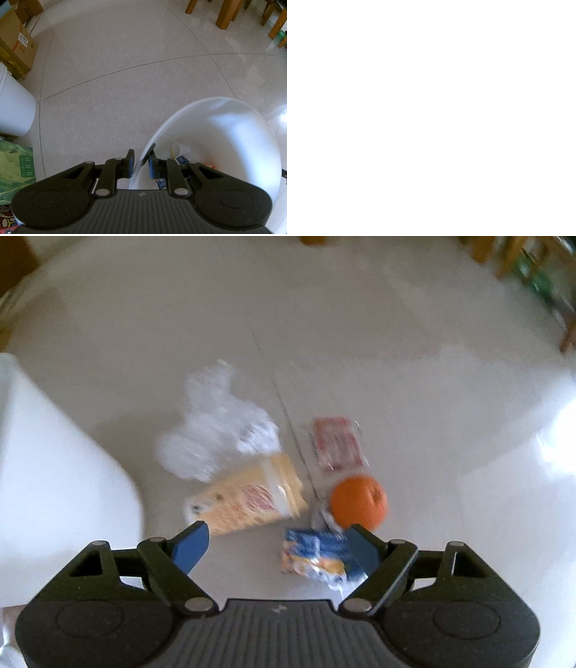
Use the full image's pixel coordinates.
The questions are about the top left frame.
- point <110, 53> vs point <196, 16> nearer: point <110, 53>
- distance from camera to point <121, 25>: 19in
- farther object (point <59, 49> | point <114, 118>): point <59, 49>
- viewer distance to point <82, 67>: 16in
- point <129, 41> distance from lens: 18in
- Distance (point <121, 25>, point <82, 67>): 11in
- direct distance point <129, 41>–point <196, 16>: 18in
